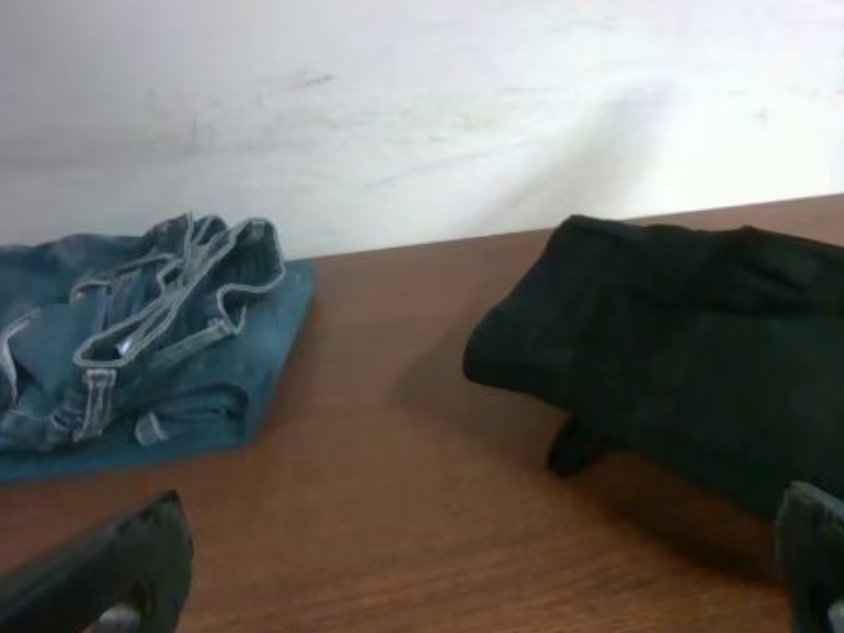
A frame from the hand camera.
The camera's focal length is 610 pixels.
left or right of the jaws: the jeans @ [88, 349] left
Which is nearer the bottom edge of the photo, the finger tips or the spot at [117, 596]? the spot at [117, 596]
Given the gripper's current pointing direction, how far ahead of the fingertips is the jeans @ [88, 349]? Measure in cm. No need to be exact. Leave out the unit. 23
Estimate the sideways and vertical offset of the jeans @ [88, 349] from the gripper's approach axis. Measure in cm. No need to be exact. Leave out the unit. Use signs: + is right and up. (-23, -10)
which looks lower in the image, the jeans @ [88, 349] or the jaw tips the jaw tips
